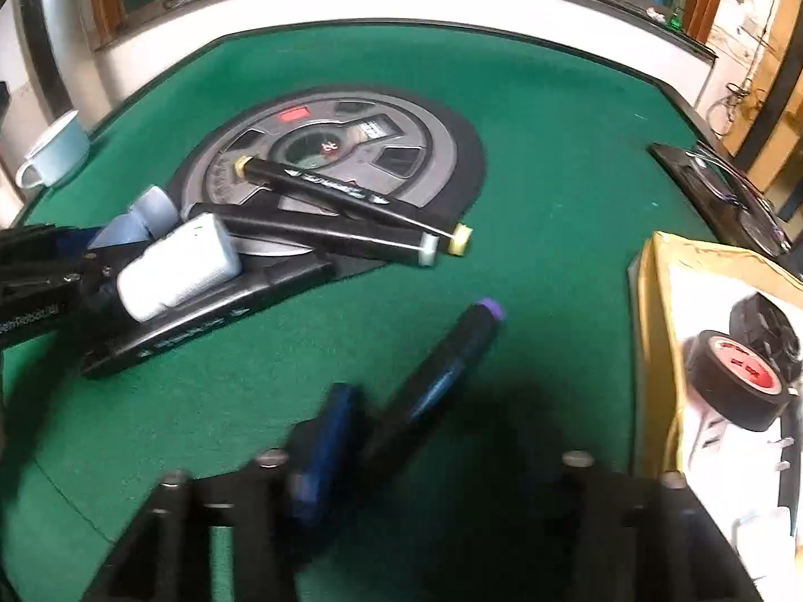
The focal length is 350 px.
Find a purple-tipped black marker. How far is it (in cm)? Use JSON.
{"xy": [417, 405], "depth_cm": 12.0}
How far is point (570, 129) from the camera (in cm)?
24.7
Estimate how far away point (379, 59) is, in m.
0.315
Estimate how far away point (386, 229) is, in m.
0.153
